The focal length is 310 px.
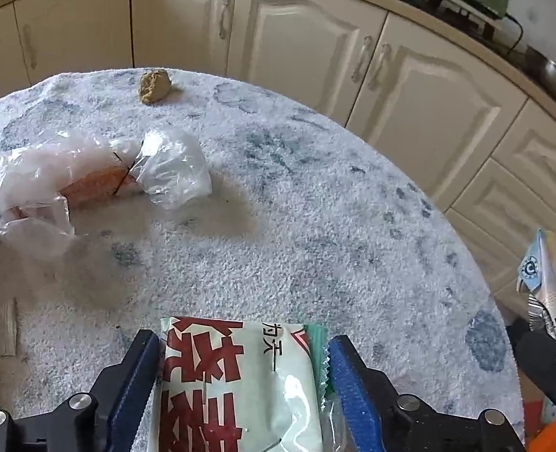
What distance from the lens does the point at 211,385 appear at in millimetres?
91

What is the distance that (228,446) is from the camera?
79mm

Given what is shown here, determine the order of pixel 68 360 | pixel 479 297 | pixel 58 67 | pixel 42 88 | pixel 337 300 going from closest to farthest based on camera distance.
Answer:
pixel 68 360 → pixel 337 300 → pixel 479 297 → pixel 42 88 → pixel 58 67

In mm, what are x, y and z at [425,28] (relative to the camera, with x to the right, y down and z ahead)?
(351, -461, 568)

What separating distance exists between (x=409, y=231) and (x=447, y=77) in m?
0.669

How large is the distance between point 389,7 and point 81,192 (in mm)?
750

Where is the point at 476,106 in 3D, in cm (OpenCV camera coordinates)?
(50.0, -30.6, 63.5)

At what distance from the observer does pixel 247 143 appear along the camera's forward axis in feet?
0.649

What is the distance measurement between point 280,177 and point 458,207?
87.1 cm

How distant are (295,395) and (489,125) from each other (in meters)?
0.835

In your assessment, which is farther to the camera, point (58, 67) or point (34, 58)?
point (58, 67)

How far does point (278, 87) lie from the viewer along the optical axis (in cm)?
85.8

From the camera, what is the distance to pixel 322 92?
32.00 inches

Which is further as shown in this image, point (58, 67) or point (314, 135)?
point (58, 67)

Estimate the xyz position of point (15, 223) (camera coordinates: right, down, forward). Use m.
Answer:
(-0.109, -0.004, 0.099)

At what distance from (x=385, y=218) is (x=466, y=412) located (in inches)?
4.69

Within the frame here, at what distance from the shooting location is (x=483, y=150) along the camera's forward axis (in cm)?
69.8

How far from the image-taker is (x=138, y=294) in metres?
0.122

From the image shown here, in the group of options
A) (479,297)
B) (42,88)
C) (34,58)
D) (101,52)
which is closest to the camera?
(479,297)

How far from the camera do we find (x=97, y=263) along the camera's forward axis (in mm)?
126

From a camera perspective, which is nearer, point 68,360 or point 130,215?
point 68,360

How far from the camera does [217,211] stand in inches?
6.24

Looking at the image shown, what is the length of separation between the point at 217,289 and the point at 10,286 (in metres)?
0.101
